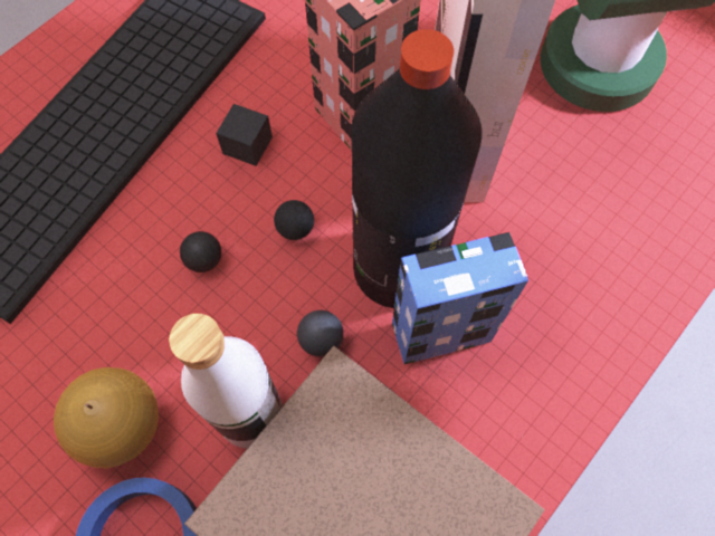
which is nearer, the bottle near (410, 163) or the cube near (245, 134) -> the bottle
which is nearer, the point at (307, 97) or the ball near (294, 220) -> the ball near (294, 220)
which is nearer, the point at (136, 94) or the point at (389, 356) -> the point at (389, 356)
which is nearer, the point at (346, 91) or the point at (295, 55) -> the point at (346, 91)
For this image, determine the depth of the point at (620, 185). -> 28.0 inches
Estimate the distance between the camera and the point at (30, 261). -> 25.9 inches
